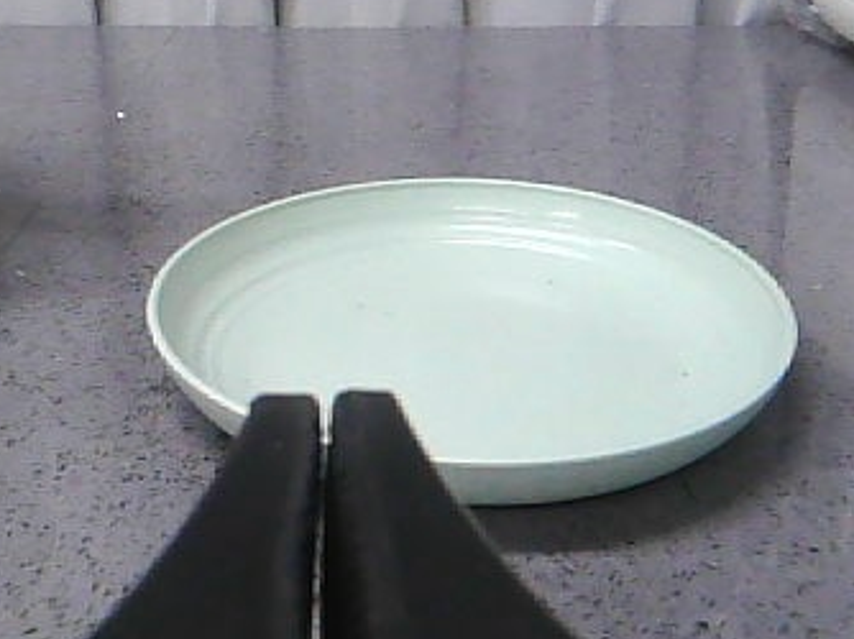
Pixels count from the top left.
Is the white plate to the gripper's left or to its right?
right
The white plate: how far in front of the fingers, along the direction the hand points? Roughly is fine. Spell it out.
twenty-six centimetres
